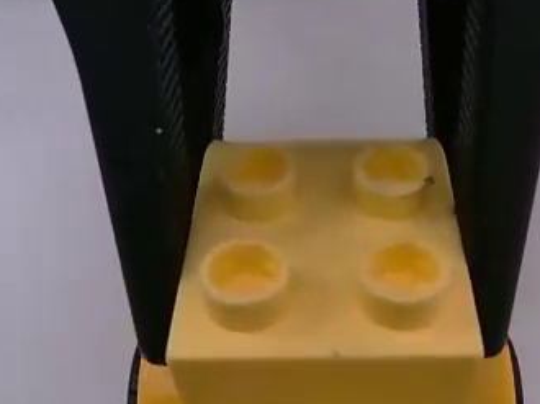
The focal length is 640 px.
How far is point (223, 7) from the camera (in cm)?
11.8
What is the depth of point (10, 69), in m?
0.21
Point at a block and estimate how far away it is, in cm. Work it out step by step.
Pixel: (324, 327)
Edges: (176, 294), (469, 292)
Apparent span = √((469 − 176)² + (294 − 292)²) = 293 px
True span ≈ 3.3 cm
Depth = focal length × true span ÷ apparent span = 640 × 3.3 ÷ 293 = 7.2 cm
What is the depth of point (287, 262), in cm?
7.4
